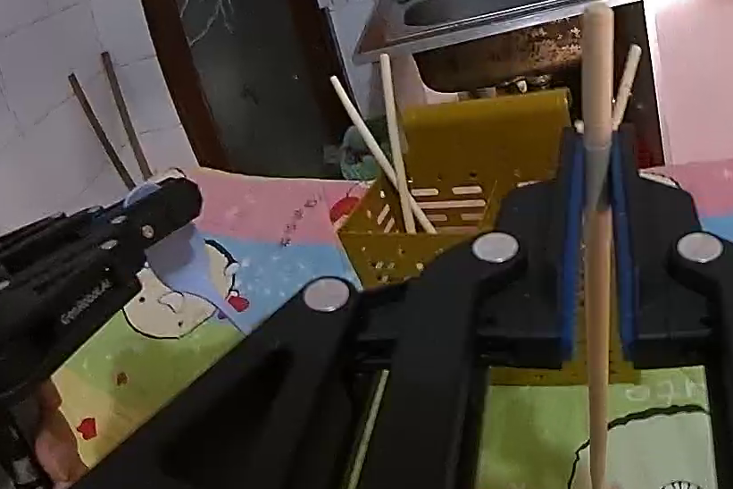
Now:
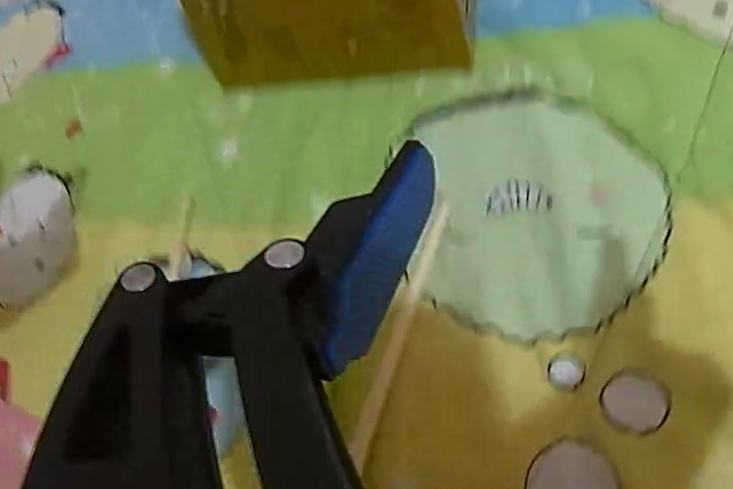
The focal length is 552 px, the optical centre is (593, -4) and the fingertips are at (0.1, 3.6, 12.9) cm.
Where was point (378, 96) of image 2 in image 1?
[558, 401]
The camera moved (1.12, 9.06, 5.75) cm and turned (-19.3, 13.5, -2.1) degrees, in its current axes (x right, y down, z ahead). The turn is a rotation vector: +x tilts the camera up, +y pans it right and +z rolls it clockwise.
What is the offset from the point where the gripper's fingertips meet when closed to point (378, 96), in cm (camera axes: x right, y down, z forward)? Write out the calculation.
In image 1: (558, 401)
Lens distortion: too large to triangulate
Estimated depth ≈ 25.1 cm
Right of the camera ≈ -10.5 cm
Down from the camera ≈ 4.8 cm
From the fingertips = (right, down, depth) - fingertips = (-10.5, 4.8, 25.1) - (0.1, 3.6, 12.9) = (-10.6, 1.2, 12.2) cm
Between the fingers? no
